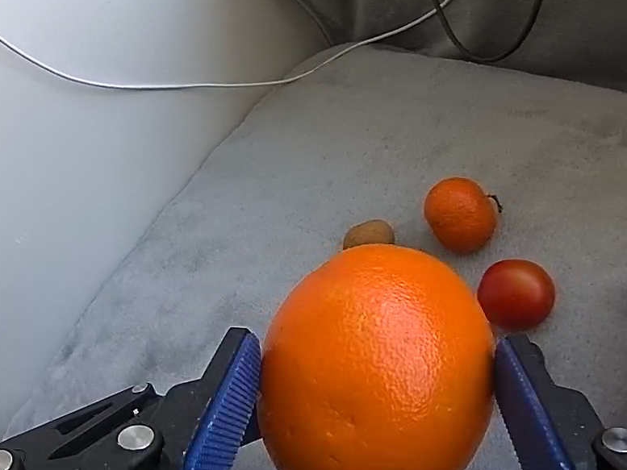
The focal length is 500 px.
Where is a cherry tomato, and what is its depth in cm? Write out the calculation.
Position in the image: (514, 293)
Opposite edges: (500, 326), (532, 262)
Span in the image = sqrt((532 - 500)^2 + (326 - 262)^2) = 72 px
True span ≈ 3.0 cm
Distance = focal length * true span / span in the image = 500 * 3.0 / 72 = 20.8 cm
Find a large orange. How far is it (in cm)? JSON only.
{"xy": [379, 348], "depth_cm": 10.6}
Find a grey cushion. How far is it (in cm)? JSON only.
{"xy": [407, 119], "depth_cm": 32.5}
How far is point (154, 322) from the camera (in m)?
0.31
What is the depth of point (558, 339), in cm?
19.8
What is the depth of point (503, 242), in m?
0.24
